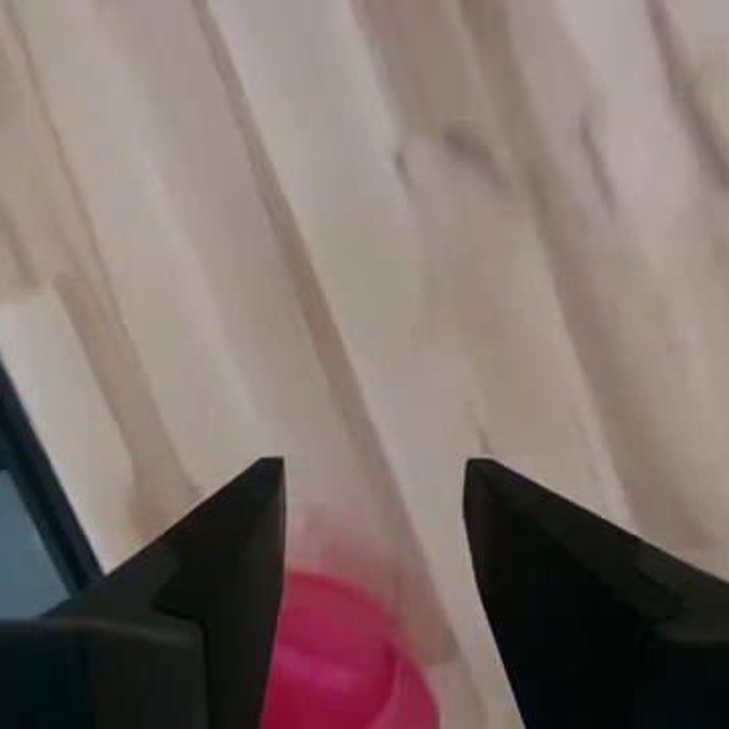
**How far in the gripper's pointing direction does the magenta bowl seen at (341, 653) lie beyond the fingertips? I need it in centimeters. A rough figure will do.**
12

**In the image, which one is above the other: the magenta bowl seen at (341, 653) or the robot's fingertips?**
the robot's fingertips

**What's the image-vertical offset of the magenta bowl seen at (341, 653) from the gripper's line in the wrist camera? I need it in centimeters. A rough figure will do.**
down 15

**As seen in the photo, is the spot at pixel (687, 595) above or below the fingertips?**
below

